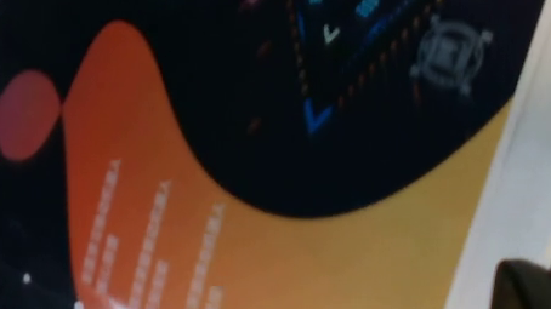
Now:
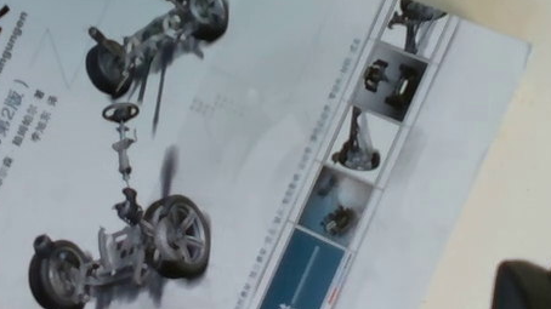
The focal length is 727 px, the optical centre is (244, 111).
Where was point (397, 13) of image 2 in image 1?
out of view
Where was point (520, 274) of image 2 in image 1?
on the gripper
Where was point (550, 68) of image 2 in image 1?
out of view
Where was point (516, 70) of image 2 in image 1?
out of view
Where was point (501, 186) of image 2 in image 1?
out of view
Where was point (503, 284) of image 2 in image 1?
on the gripper
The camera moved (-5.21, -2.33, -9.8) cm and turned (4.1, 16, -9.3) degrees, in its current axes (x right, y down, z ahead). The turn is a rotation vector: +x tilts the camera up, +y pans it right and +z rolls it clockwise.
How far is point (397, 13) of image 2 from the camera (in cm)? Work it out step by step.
In image 1: out of view, so can't triangulate
Depth by eye ≈ 28.0 cm
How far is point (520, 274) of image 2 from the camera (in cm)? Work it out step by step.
In image 1: it moves with the camera, so can't triangulate
Depth by eye ≈ 10.8 cm
